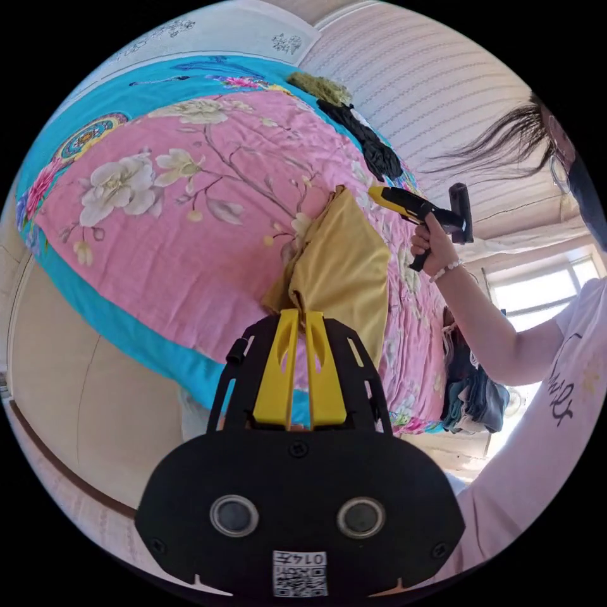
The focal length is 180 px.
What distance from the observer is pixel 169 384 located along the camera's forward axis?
0.172m

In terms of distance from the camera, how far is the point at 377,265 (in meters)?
0.368

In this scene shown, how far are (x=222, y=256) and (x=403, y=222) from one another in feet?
2.210

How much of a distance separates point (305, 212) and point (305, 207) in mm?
12

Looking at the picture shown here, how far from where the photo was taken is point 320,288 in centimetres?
26.3

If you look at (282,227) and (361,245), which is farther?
(361,245)

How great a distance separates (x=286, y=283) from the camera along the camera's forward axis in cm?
23.3

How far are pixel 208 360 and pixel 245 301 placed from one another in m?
0.083

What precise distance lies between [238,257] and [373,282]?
26.7 cm

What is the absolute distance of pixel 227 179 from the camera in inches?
7.84

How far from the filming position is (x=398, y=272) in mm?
478

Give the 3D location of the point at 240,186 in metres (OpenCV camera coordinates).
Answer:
(-0.093, -0.177, 0.211)

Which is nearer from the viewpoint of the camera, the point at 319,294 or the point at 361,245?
the point at 319,294

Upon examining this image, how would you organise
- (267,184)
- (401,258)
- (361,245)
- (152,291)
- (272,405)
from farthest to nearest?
1. (401,258)
2. (361,245)
3. (267,184)
4. (152,291)
5. (272,405)

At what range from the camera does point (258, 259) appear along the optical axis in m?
0.219

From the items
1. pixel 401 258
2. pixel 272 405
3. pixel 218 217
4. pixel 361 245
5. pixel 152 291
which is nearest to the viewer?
pixel 272 405

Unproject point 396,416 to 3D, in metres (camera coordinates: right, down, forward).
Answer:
(0.250, 0.291, 0.396)

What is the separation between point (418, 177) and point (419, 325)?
1820 millimetres

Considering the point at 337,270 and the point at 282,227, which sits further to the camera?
the point at 337,270

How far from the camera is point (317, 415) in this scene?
61 millimetres

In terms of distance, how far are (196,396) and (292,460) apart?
0.690 feet

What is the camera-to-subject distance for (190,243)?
170 millimetres

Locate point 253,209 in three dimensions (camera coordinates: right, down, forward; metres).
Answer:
(-0.073, -0.141, 0.221)
